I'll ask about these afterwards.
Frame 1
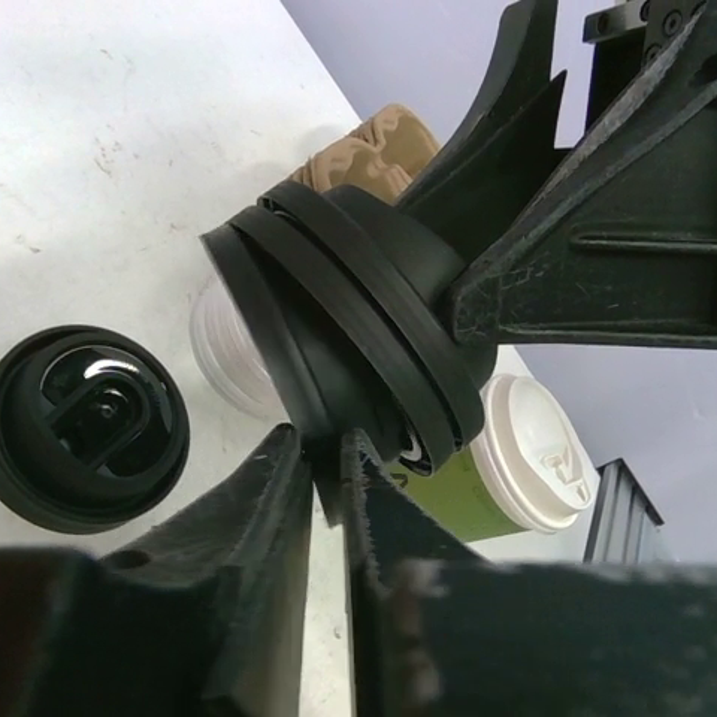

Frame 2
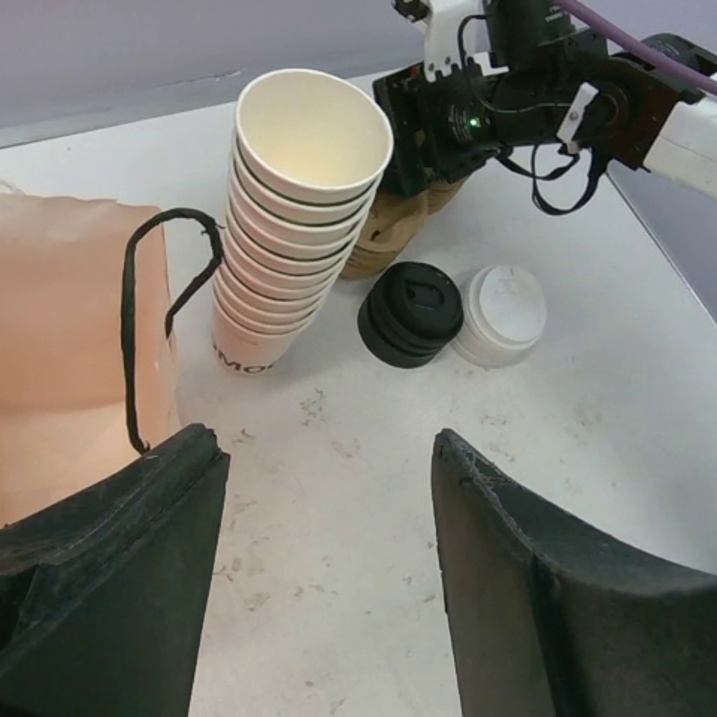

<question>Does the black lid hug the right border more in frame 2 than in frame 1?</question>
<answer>Yes.</answer>
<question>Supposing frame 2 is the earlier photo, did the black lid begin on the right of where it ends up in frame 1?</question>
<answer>Yes.</answer>
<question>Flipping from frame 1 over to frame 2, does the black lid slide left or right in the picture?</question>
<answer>Right.</answer>
